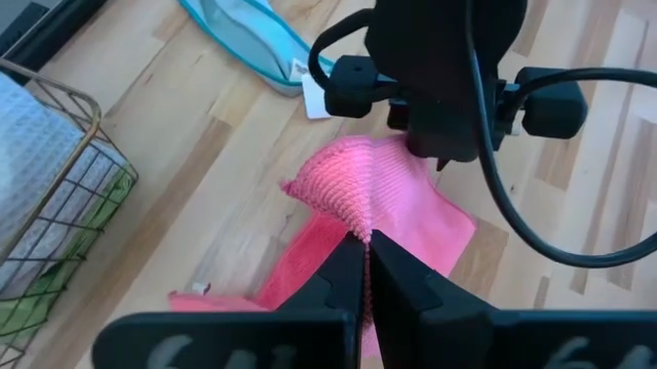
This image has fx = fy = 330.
Which is at less depth: the spot at (x=209, y=220) or the spot at (x=527, y=36)?
The spot at (x=209, y=220) sits closer.
If you measured from the camera, would the spot at (x=17, y=78) or the spot at (x=89, y=313) be closer?
Looks like the spot at (x=89, y=313).
How far away does the spot at (x=406, y=328) sit from the point where this was shot?
Estimated at 0.065 m.
